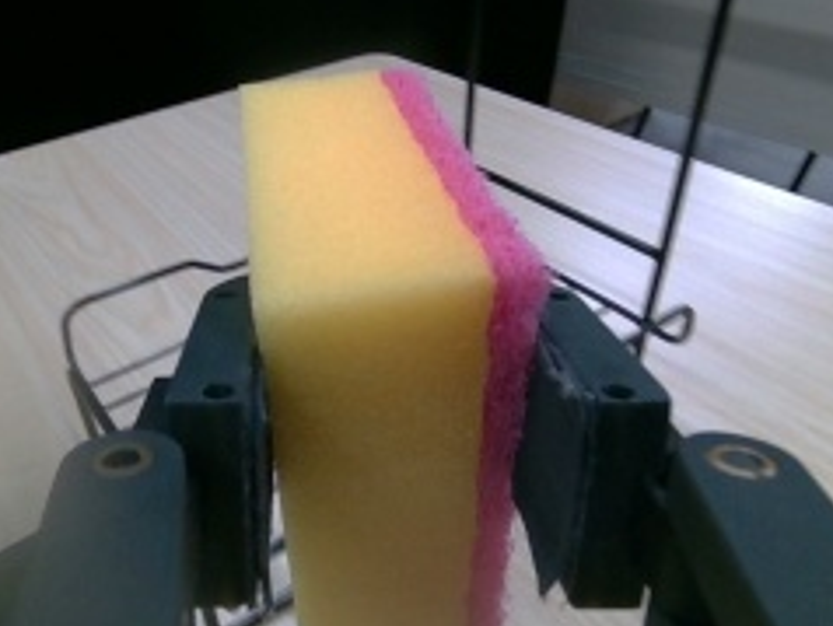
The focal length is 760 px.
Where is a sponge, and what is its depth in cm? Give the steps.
Position in the image: (397, 271)
Edges: (272, 396), (524, 385)
Size in the image = √((524 - 272)² + (396 - 385)²) = 252 px
True size ≈ 2.8 cm
Distance = focal length × true size / size in the image = 760 × 2.8 / 252 = 8.4 cm
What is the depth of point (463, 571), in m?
0.097
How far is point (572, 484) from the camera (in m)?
0.075
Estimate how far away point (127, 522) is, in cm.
6.0
